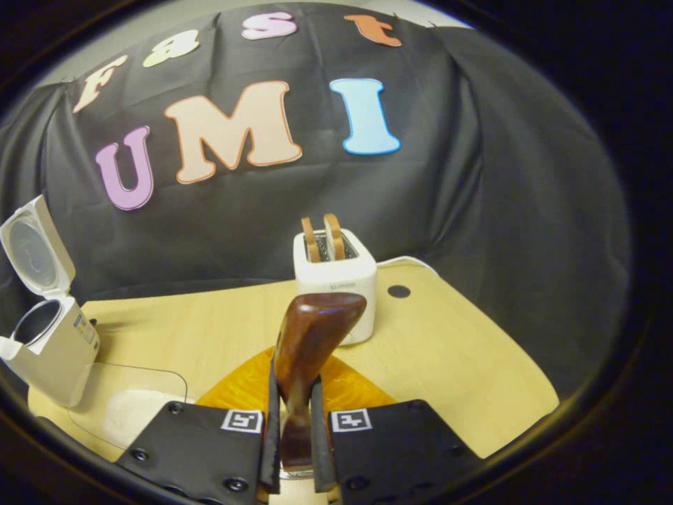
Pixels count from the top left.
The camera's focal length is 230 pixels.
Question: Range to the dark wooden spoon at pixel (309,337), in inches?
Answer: The depth is 3.1 in.

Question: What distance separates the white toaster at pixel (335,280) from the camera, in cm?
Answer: 31.3 cm from the camera.

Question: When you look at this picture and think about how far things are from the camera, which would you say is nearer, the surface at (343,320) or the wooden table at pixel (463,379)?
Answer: Should be the surface at (343,320).

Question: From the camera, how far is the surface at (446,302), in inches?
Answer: 18.1 in, roughly.

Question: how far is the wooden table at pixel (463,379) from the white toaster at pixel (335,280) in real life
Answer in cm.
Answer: Best guess: 28.6 cm.

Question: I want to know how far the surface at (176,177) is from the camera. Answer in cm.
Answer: 50.4 cm from the camera.

